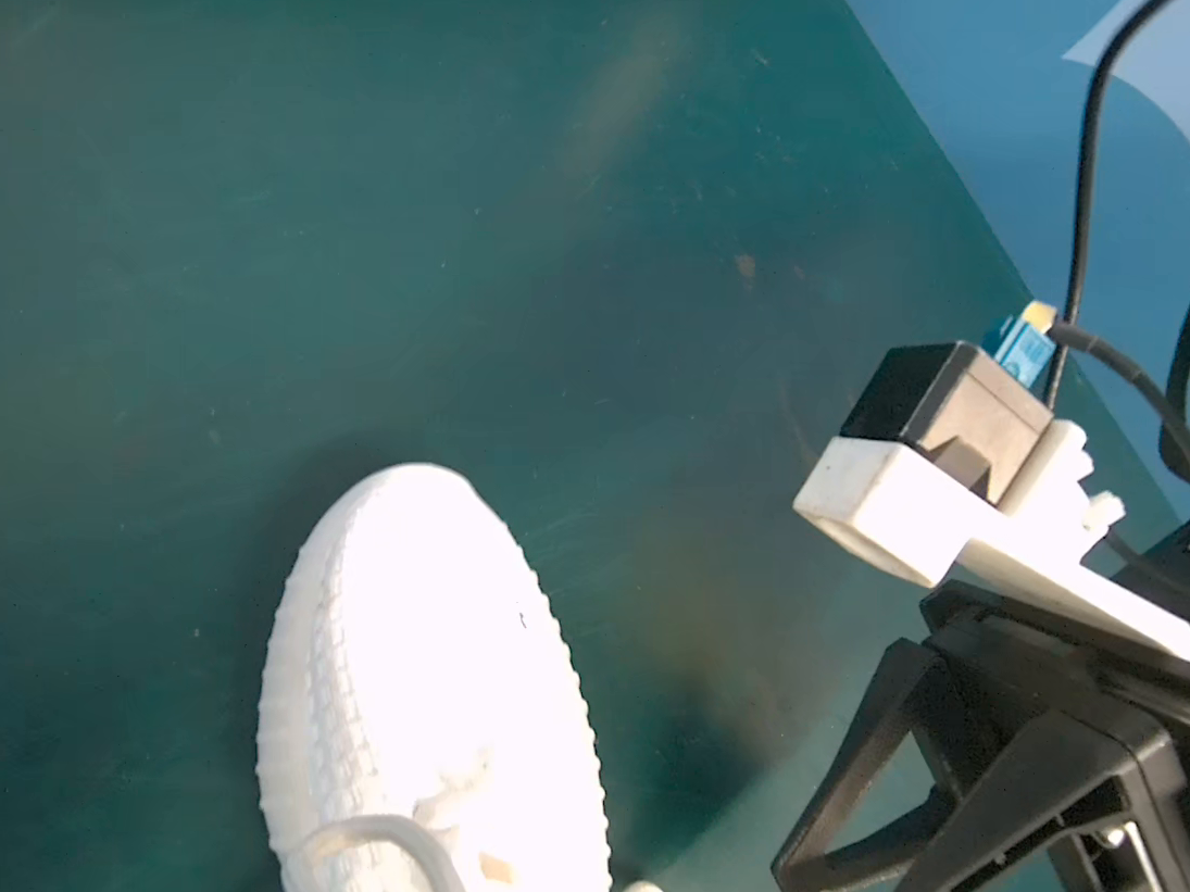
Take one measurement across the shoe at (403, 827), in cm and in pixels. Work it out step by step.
Physical size ≈ 8.2 cm
Endpoints: (281, 864), (598, 770)
Apparent size = √((598 − 281)² + (864 − 770)²) = 331 px
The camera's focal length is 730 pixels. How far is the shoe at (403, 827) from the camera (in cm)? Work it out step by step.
Depth = focal length × physical size / apparent size = 730 × 8.2 / 331 = 18.1 cm
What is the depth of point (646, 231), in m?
0.34
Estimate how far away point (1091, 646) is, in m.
0.19
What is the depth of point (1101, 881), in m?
0.17
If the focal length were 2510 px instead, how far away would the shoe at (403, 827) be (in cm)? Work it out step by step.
Depth = focal length × physical size / apparent size = 2510 × 8.2 / 331 = 62.2 cm
